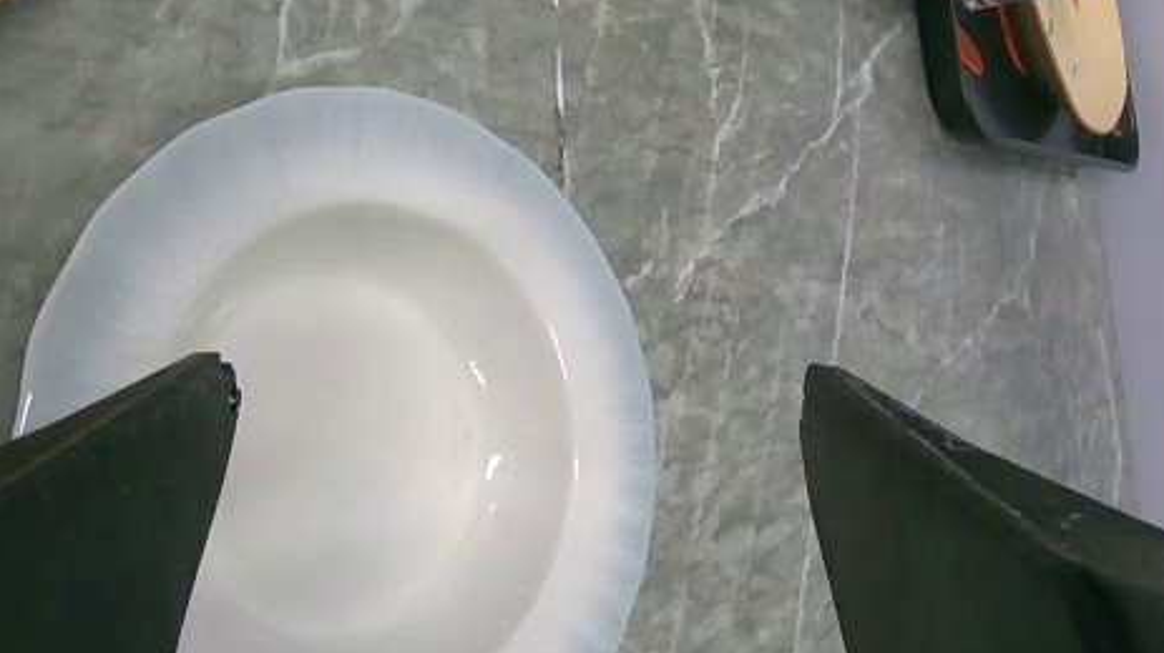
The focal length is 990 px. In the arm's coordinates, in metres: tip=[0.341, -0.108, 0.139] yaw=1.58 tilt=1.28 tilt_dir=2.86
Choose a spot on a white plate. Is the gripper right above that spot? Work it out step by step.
White plate: pixel (358, 285)
Going straight down, the gripper lands at: (168, 438)
Offset right in the image ~ 0.041 m
Offset up in the image ~ 0.044 m
Image right, in the arm's axes = (cos(yaw), sin(yaw)) = (cos(1.58), sin(1.58)) = (-0.009, 1.000)
Image up, in the arm's axes = (-sin(yaw), cos(yaw)) = (-1.000, -0.009)
Move = offset right * image right + offset up * image up = 0.041 * (-0.009, 1.000) + 0.044 * (-1.000, -0.009) = (-0.044, 0.041) m
Target = tip + move = (0.341, -0.108) + (-0.044, 0.041) = (0.297, -0.067) m
Length of the move = sqrt((-0.044)**2 + 0.041**2) = 0.060 m
Lined up (within 0.02 m)? 0.060 >= 0.02, so no
